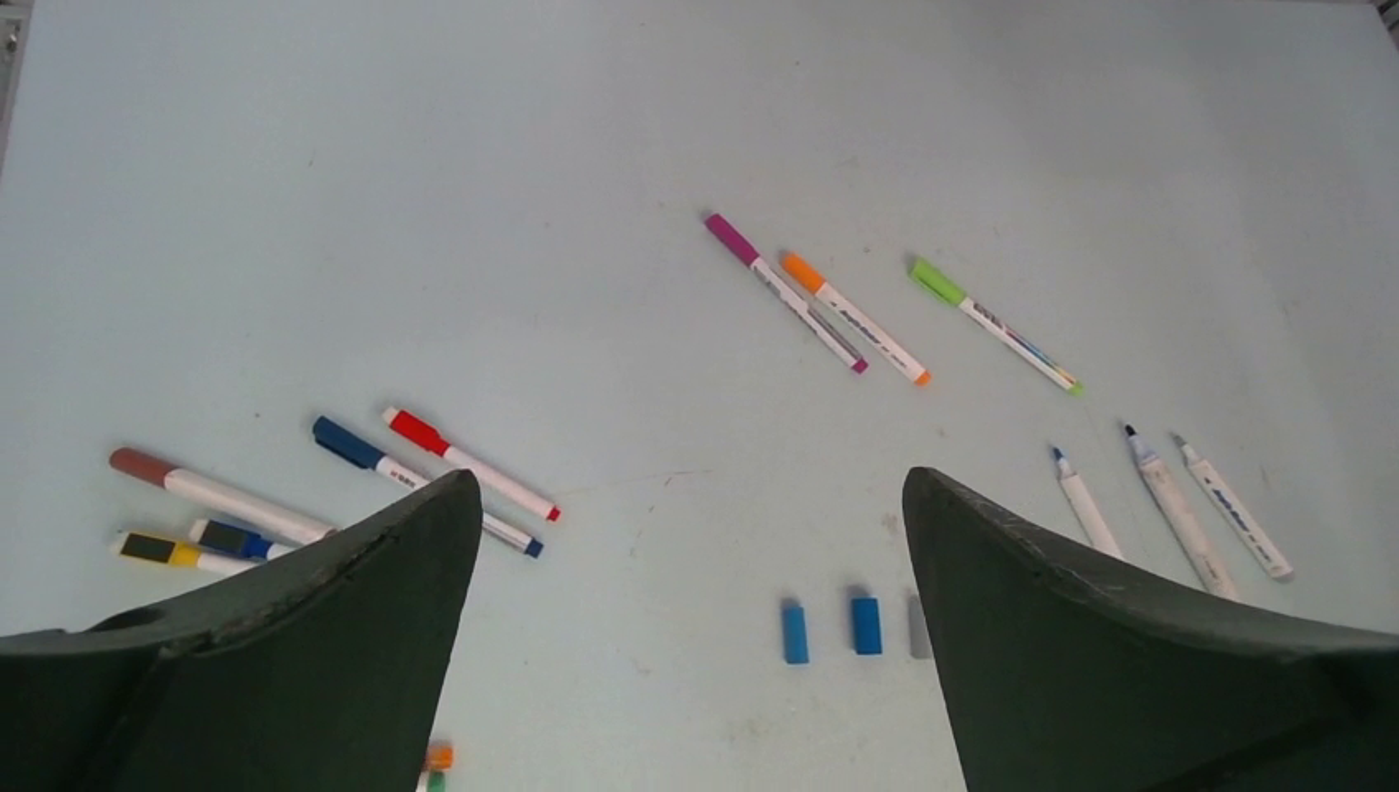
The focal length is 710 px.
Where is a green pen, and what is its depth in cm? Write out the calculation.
Pixel: (924, 273)
Endpoints: (914, 265), (1081, 391)
Apparent span = √((1081 − 914)² + (391 − 265)²) = 209 px
True span ≈ 14.1 cm
Depth = focal length × true span / apparent span = 710 × 14.1 / 209 = 47.9 cm
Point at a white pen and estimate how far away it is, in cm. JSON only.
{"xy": [1226, 502], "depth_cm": 47.2}
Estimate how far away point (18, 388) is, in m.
0.372
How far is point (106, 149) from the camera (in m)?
0.421
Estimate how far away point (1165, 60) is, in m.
0.602
